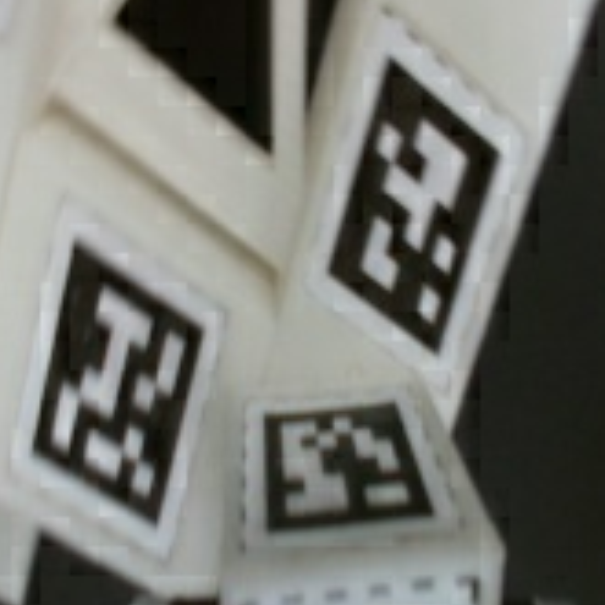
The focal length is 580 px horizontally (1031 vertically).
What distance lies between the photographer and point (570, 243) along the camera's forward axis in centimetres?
19.2

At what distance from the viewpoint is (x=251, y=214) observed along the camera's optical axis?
9.6cm

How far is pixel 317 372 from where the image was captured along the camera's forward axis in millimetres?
92

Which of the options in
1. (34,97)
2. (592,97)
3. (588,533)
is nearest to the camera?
(34,97)

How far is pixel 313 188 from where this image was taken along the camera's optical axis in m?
0.09

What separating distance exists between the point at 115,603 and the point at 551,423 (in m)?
0.15

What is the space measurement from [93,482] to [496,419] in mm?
147

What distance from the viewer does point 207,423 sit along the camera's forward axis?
9.2 cm

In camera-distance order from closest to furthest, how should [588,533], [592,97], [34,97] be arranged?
[34,97], [592,97], [588,533]

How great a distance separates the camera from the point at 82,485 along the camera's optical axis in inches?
3.59

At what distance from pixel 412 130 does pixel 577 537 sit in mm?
158

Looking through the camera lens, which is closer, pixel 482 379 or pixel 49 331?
pixel 49 331

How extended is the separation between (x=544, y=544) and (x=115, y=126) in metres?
0.18

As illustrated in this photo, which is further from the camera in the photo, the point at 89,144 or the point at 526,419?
the point at 526,419

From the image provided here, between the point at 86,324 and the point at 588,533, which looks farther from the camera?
the point at 588,533

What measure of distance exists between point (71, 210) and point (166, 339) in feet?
0.06

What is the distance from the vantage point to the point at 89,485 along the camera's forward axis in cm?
9.1

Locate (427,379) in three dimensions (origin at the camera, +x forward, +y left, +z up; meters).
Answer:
(0.094, -0.020, -0.007)

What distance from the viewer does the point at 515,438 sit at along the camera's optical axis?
20.0 centimetres

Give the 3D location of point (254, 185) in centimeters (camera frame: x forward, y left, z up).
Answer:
(9.5, 0.8, 1.1)

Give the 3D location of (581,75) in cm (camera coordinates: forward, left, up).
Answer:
(18.4, -8.8, 4.0)

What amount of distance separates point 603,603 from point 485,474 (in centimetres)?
5.6

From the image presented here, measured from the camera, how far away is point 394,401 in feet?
0.25
